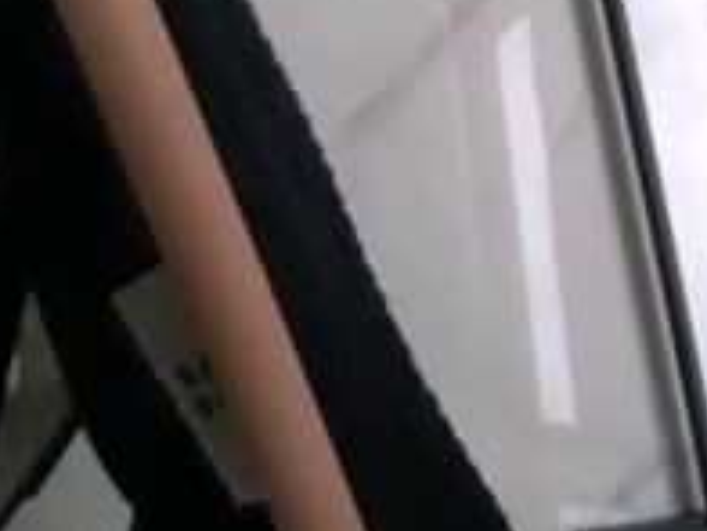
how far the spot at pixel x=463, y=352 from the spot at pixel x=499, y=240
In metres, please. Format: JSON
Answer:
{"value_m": 0.101}
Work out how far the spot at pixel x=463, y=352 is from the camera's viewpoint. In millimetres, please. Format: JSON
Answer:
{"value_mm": 999}
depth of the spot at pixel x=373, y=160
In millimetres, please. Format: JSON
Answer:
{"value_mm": 998}
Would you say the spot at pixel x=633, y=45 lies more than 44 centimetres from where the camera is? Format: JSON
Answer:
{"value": true}
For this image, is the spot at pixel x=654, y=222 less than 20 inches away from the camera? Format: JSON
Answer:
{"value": false}
